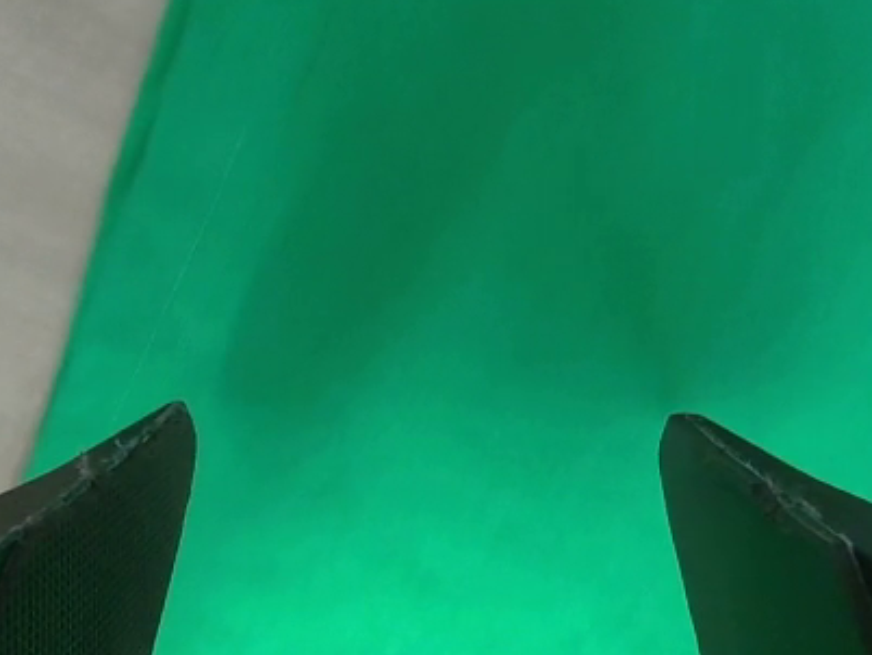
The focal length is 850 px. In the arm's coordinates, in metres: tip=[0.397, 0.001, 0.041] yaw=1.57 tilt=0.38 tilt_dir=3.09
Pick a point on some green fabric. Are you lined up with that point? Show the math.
Green fabric: at (565, 122)
Going straight down, the gripper lands at: (432, 351)
Gap right in the picture ≈ 0.024 m
Gap up in the picture ≈ 0.047 m
Picture right, in the arm's axes = (cos(yaw), sin(yaw)) = (cos(1.57), sin(1.57)) = (0.001, 1.000)
Picture up, in the arm's axes = (-sin(yaw), cos(yaw)) = (-1.000, 0.001)
Move = gap right * picture right + gap up * picture up = 0.024 * (0.001, 1.000) + 0.047 * (-1.000, 0.001) = (-0.047, 0.024) m
Goal = tip + move = (0.397, 0.001) + (-0.047, 0.024) = (0.350, 0.025) m
Distance to move = sqrt((-0.047)^2 + 0.024^2) = 0.053 m
Lined up (within 0.02 m)? 0.053 >= 0.02, so no
